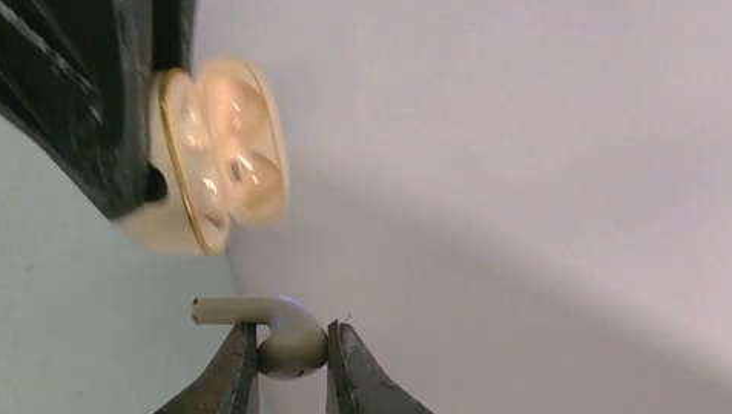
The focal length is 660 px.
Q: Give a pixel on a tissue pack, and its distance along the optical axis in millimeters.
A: no tissue pack in this image
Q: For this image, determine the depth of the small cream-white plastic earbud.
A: 136 mm
